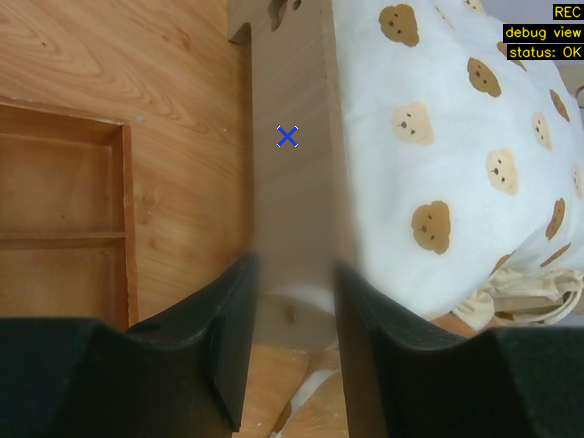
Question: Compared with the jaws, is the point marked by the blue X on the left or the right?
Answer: Left.

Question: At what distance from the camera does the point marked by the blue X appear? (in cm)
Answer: 28.4 centimetres.

